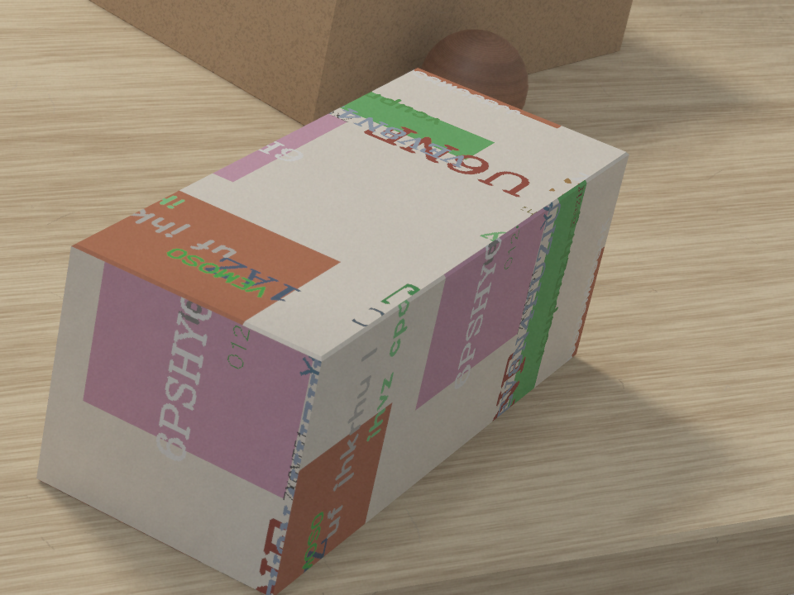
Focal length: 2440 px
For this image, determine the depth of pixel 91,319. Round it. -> Approximately 61 cm
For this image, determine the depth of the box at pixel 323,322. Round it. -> Approximately 60 cm
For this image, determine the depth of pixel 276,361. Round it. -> Approximately 59 cm
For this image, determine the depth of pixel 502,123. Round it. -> Approximately 73 cm
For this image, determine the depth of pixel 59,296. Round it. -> Approximately 73 cm
